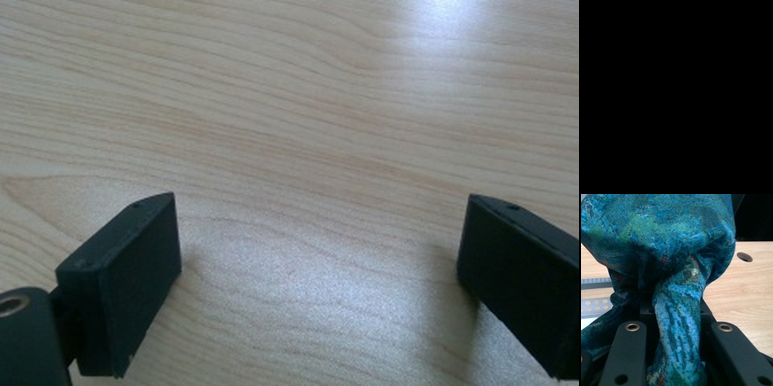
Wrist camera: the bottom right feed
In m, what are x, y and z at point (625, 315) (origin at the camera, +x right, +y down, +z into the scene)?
(-0.032, 0.016, 0.106)

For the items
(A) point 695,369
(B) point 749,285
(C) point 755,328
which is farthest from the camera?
(B) point 749,285

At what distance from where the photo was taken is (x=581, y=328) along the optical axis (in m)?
0.269

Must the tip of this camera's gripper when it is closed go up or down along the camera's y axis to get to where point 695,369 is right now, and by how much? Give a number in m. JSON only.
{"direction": "down", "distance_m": 0.022}

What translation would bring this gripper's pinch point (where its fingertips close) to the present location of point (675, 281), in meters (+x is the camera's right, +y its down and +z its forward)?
(0.005, -0.011, -0.033)

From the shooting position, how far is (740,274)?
492 mm

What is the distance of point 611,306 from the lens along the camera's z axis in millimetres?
291

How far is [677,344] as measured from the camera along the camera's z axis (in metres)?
0.069

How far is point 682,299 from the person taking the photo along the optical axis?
7.8cm

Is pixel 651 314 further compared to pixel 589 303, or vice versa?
pixel 589 303

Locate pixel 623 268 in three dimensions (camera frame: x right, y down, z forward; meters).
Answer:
(-0.028, -0.011, 0.090)

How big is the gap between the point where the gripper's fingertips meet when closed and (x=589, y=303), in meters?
0.212

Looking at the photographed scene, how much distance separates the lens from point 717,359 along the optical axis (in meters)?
0.068

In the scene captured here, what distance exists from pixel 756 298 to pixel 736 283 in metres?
0.056

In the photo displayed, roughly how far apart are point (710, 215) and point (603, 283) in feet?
0.724

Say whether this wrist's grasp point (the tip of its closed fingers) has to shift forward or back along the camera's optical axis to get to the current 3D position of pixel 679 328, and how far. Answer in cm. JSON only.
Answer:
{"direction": "back", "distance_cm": 4.2}

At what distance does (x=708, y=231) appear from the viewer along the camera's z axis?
0.259 feet

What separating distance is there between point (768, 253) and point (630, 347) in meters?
0.655

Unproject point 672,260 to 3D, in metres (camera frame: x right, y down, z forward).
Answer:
(-0.002, -0.013, 0.079)

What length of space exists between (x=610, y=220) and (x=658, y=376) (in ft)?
0.229

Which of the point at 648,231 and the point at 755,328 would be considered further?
the point at 755,328

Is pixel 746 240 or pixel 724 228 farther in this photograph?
pixel 746 240

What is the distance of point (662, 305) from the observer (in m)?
0.077

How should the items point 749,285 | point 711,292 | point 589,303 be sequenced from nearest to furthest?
point 589,303 < point 711,292 < point 749,285

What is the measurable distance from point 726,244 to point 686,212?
0.024 m

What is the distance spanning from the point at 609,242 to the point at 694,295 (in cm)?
4.6

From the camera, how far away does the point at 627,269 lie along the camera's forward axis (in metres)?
0.090
